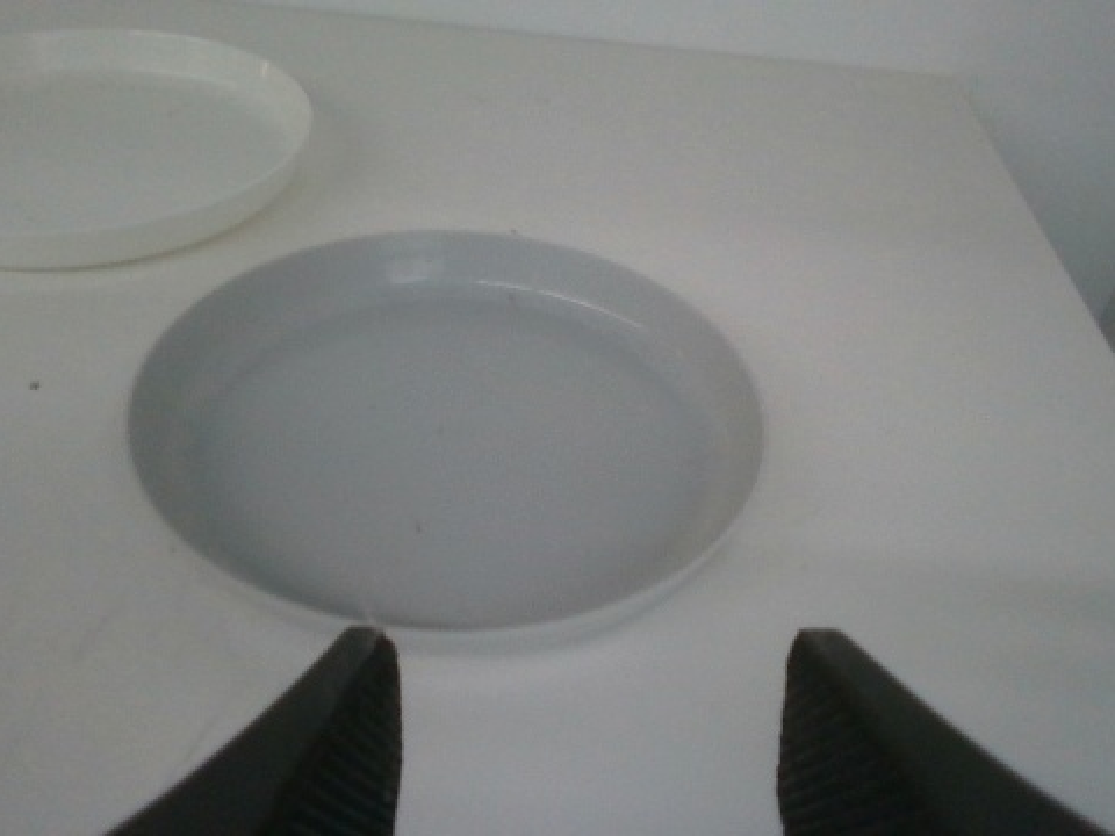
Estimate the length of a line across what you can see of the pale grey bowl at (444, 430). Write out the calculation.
True size ≈ 19.1 cm
Edges: (128, 431), (763, 431)
Size in the image = 763 - 128 = 635 px
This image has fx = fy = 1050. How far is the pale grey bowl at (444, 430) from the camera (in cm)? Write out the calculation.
Distance = focal length × true size / size in the image = 1050 × 19.1 / 635 = 31.6 cm
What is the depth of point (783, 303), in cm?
40.1
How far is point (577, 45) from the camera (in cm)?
57.5
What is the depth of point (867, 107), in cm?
54.7
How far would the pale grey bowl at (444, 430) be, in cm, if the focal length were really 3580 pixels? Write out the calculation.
Distance = focal length × true size / size in the image = 3580 × 19.1 / 635 = 107.7 cm
